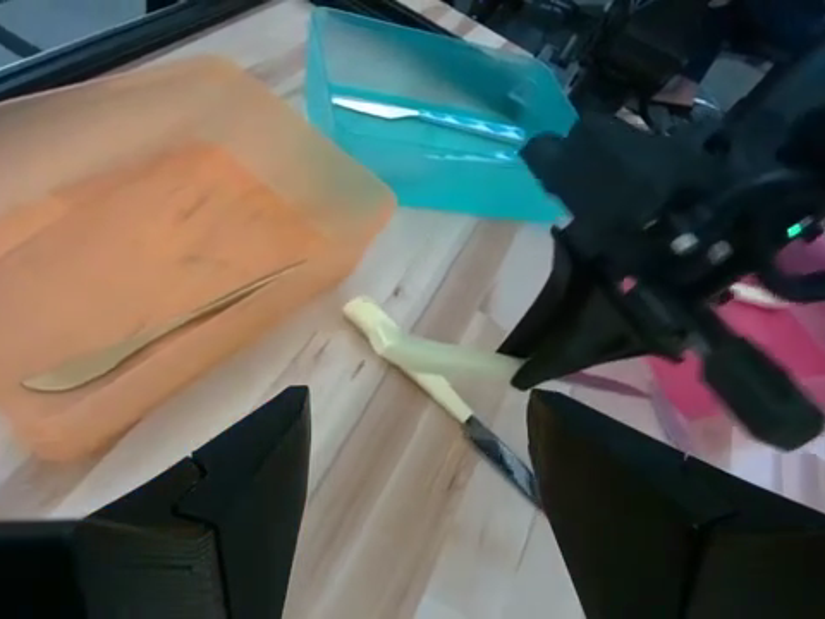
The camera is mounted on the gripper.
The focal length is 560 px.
- If the camera were level and pointing due south, would the gold utensil at 90,367 be toward the west or east?
A. east B. west
- A
- With pixel columns counted from the left edge, is the centre column minus the orange tray at 66,212's column negative or positive?
A. positive B. negative
- A
- Would panning the wrist camera slightly left bring the orange tray at 66,212 nearer the image centre?
A. yes B. no
- A
- From the camera's view, is it false that the gold utensil at 90,367 is to the right of the gripper?
A. no B. yes
- B
